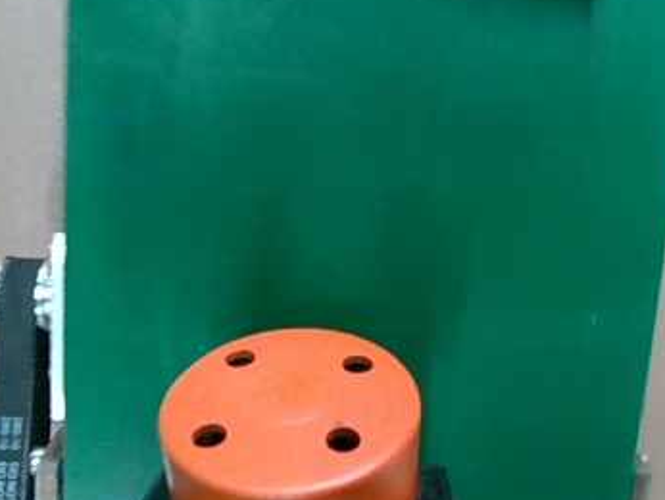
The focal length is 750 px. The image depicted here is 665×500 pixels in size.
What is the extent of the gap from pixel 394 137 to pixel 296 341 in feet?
0.187

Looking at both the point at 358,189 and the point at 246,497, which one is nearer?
the point at 246,497

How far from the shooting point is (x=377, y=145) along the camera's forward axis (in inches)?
6.96

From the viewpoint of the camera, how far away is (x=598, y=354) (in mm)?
191

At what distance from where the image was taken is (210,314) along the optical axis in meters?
0.183

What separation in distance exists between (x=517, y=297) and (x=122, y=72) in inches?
4.31

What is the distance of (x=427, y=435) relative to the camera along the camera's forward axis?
0.193 meters

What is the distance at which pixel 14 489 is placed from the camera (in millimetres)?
205

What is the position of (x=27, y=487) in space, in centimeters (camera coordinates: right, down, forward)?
(-8.2, 6.4, 20.4)

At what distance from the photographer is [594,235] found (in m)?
0.184

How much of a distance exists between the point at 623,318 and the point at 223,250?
4.04 inches

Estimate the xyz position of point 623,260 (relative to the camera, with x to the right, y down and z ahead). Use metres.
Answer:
(0.074, 0.003, 0.186)

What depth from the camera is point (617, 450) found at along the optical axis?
0.198m

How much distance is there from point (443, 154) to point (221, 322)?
0.067 m

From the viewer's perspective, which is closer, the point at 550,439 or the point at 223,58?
the point at 223,58

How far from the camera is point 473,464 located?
0.195 meters

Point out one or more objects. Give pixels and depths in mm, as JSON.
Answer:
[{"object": "orange cylinder", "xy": [289, 495], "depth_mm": 111}]

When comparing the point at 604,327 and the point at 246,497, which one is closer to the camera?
the point at 246,497
